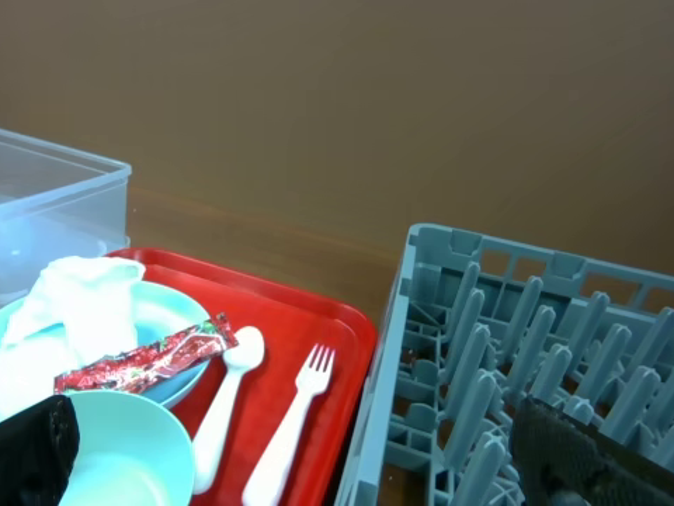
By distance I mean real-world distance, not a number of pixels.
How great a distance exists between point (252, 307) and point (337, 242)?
0.21 metres

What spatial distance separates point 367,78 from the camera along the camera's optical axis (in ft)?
1.85

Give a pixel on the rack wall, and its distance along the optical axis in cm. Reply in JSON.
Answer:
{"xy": [377, 409], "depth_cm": 22.2}

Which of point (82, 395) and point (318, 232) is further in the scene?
point (318, 232)

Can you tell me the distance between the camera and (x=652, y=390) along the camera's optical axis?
320 millimetres

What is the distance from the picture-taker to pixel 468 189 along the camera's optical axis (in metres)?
0.58

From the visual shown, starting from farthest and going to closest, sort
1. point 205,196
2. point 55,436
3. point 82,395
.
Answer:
1. point 205,196
2. point 82,395
3. point 55,436

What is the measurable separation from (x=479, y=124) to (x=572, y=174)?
0.12 metres

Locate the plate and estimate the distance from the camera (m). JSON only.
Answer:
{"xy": [6, 368], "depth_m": 0.321}

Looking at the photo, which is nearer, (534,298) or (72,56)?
(534,298)

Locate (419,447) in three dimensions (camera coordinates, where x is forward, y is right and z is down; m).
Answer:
(0.329, 0.057, 0.138)

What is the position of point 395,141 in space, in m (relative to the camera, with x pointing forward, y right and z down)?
(0.582, 0.072, -0.141)

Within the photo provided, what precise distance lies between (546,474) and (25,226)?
422mm

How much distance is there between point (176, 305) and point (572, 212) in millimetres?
461

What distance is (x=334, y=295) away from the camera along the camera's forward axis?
0.51 metres

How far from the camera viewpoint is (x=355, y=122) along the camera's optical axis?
23.07 inches

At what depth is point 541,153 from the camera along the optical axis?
21.50 inches

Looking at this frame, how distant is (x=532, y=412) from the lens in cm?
9.2

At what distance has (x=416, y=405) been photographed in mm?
334
